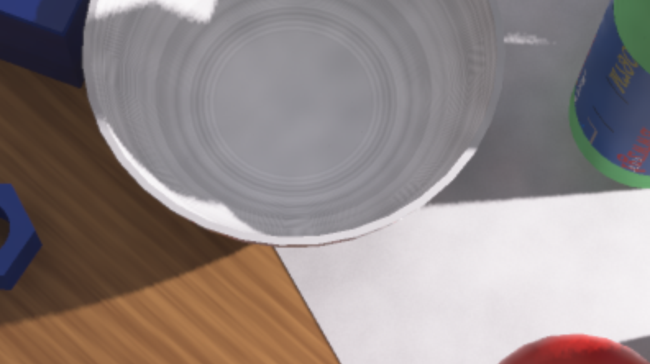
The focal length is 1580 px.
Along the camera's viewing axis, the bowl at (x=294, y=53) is sixty-seven centimetres out.
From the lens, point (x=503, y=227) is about sixty-five centimetres away.
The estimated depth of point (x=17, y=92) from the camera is sixty-seven centimetres.
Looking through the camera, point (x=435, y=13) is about sixty-five centimetres away.
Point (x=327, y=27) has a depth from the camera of sixty-seven centimetres.
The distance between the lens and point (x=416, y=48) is sixty-six centimetres.
